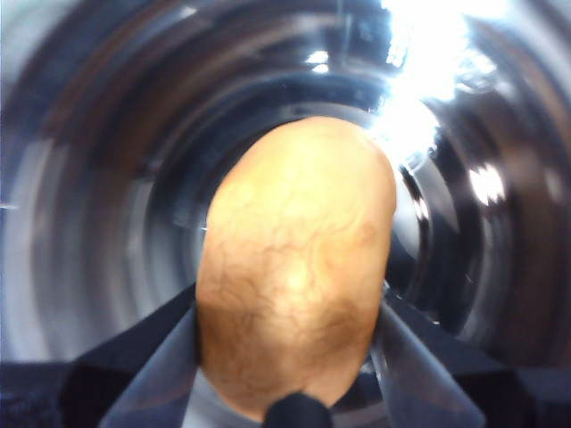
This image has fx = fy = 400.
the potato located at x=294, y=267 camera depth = 98 mm
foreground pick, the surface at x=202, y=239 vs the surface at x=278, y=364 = the surface at x=278, y=364
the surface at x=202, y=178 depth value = 216 mm
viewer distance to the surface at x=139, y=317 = 195 mm
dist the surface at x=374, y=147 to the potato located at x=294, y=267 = 55 mm
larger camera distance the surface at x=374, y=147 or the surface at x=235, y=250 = the surface at x=374, y=147
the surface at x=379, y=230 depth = 110 mm
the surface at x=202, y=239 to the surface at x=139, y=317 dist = 50 mm
